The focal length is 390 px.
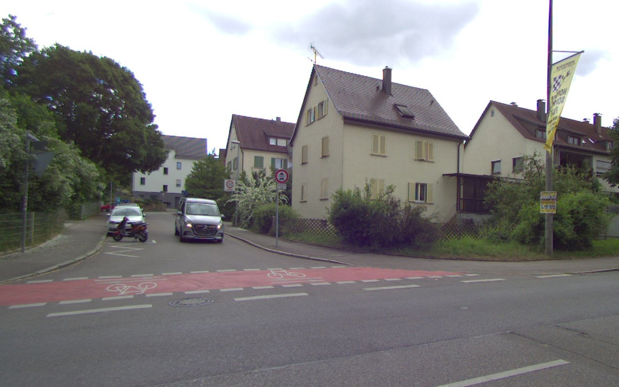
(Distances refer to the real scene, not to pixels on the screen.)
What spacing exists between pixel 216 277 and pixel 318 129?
19.8m

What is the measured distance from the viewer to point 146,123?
42729 mm

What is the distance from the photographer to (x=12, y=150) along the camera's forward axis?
1244 centimetres

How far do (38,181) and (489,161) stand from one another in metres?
34.8

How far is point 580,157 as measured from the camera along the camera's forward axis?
32.2m

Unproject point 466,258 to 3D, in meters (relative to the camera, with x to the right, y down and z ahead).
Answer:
(5.68, 2.24, 13.52)

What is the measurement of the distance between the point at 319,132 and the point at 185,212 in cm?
1244

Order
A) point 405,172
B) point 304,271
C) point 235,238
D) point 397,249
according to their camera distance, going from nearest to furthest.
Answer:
point 304,271 < point 397,249 < point 235,238 < point 405,172

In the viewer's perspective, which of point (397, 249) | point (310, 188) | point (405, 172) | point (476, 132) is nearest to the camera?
point (397, 249)

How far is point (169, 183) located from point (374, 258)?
64712mm

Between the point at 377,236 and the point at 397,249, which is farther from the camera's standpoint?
the point at 377,236

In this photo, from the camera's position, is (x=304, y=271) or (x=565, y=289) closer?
(x=565, y=289)

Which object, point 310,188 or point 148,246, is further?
point 310,188

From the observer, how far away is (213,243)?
16.3 metres

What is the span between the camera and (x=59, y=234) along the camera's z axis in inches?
666

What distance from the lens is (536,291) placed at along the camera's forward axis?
7610mm

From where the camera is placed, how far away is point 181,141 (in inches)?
2992

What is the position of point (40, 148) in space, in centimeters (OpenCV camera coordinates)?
(-834, -131, 1270)

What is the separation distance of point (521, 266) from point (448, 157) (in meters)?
17.2

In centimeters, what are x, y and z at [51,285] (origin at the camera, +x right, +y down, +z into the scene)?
(-534, 184, 832)

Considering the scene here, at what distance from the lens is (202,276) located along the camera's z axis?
30.8 feet

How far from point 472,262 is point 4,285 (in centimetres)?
1268

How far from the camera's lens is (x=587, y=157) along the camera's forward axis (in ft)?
108
